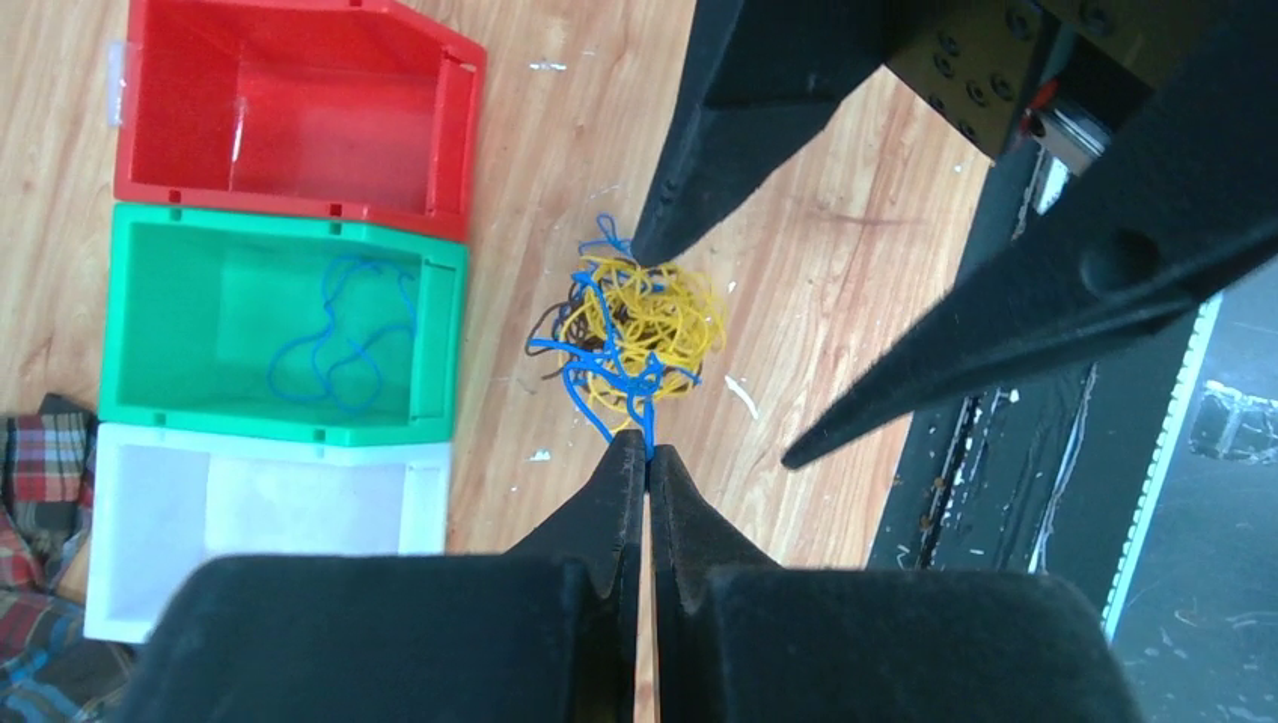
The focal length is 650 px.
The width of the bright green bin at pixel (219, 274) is 5 in.
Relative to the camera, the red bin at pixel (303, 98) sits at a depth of 17 in.
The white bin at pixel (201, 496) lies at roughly 17 in from the camera.
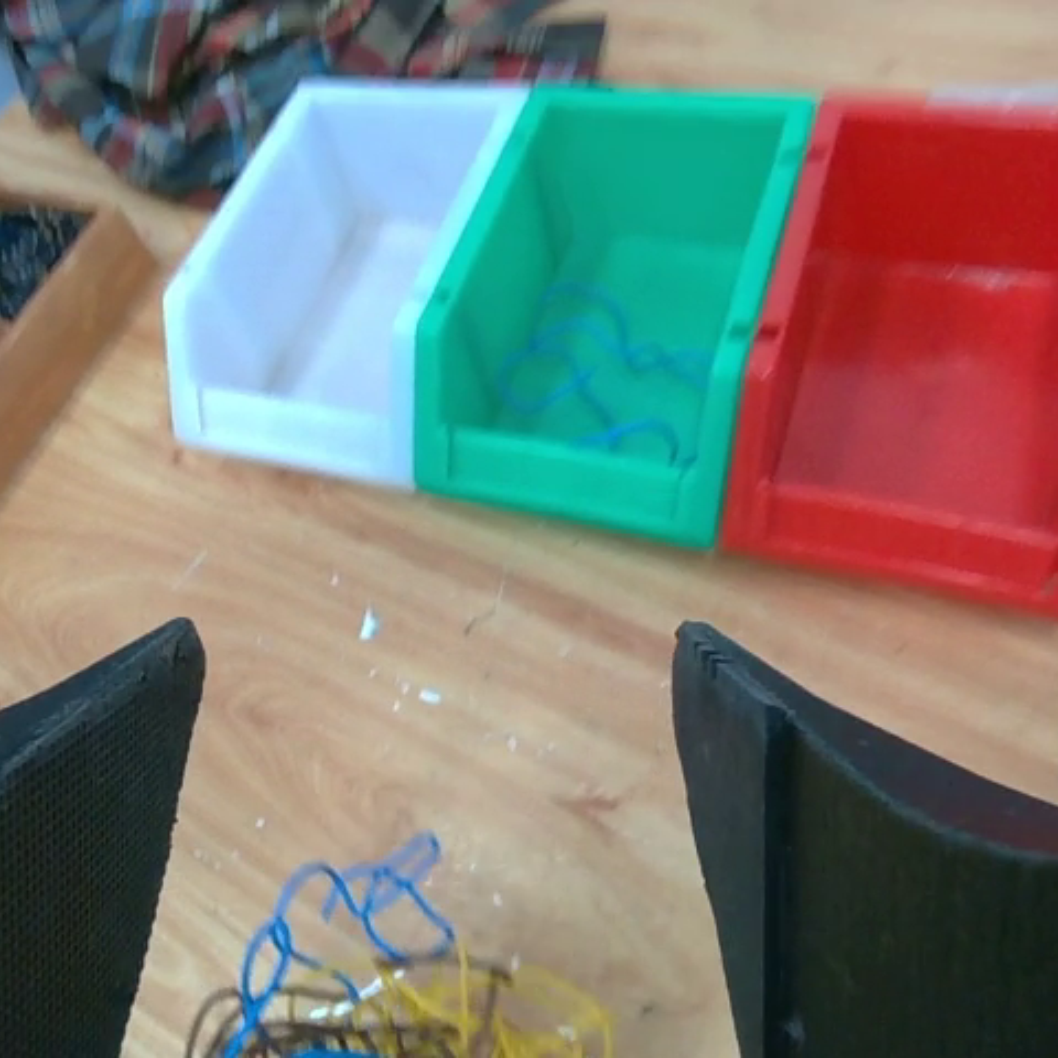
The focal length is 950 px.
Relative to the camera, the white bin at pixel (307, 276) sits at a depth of 19 in.
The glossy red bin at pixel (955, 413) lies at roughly 15 in from the camera.
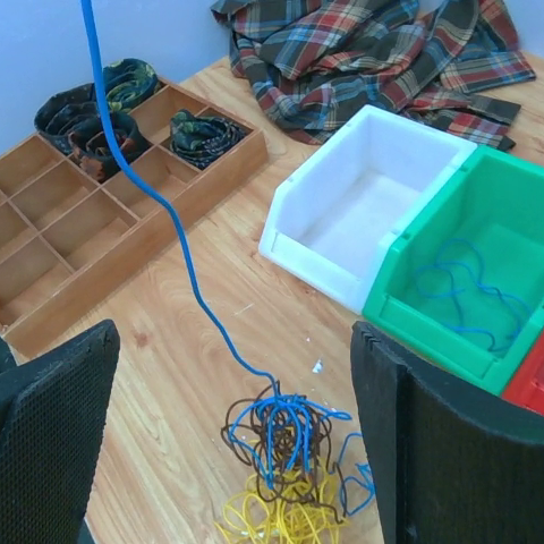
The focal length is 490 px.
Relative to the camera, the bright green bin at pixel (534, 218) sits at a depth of 17 in.
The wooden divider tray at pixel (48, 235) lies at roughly 21 in from the camera.
